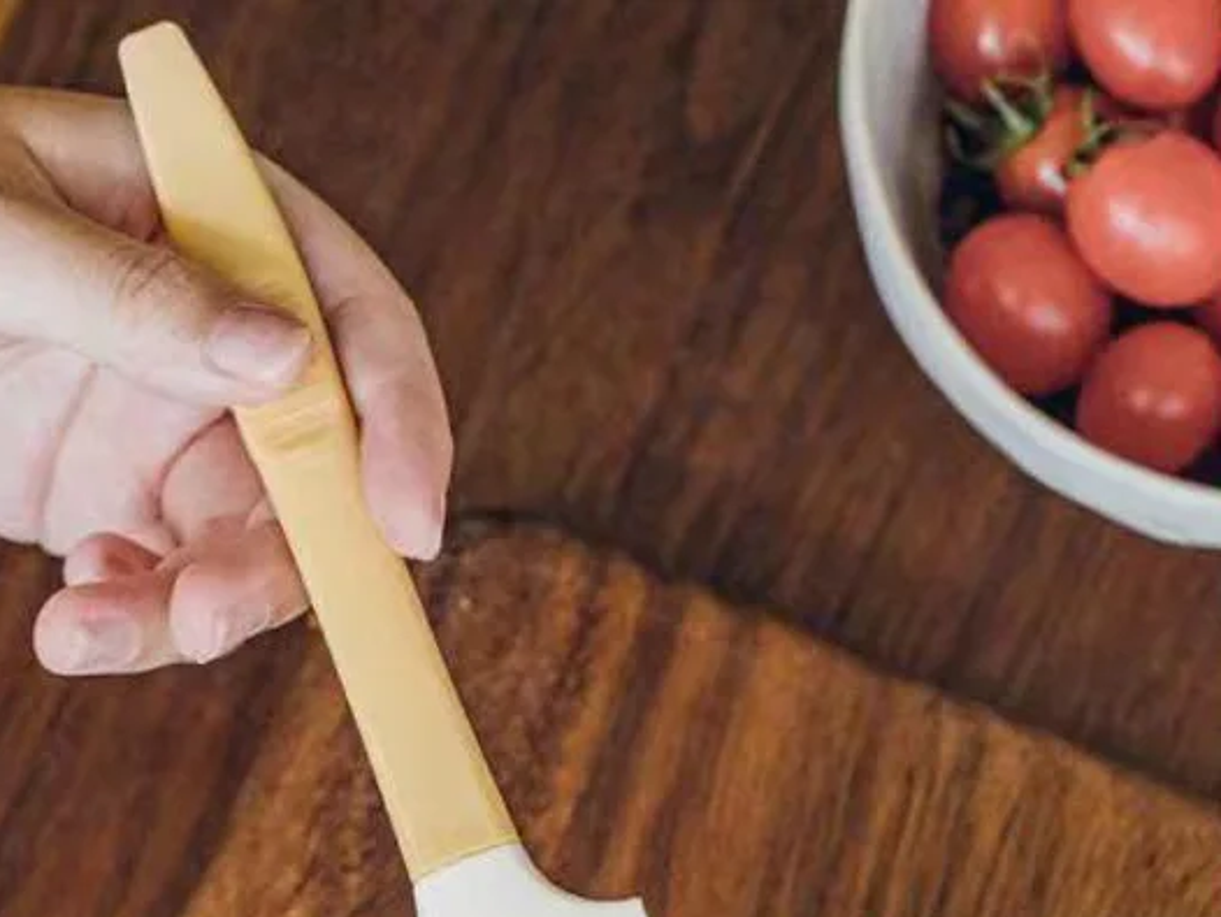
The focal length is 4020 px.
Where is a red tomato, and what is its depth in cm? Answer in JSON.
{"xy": [1027, 302], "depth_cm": 61.5}
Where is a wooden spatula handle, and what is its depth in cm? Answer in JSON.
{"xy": [321, 472], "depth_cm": 56.4}
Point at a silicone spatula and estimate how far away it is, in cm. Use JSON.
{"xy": [481, 906], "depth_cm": 53.9}
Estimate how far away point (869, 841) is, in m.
0.632
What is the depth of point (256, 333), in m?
0.550
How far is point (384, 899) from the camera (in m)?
0.635
